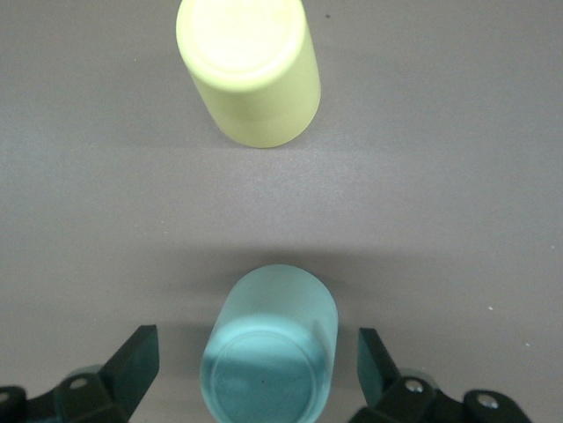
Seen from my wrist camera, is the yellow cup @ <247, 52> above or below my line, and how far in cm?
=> up 12.8 centimeters
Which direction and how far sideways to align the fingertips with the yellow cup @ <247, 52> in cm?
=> left 0.4 centimeters
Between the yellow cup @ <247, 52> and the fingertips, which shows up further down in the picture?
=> the fingertips
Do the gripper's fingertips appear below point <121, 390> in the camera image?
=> no
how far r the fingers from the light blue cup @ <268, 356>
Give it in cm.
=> 2.7 centimeters
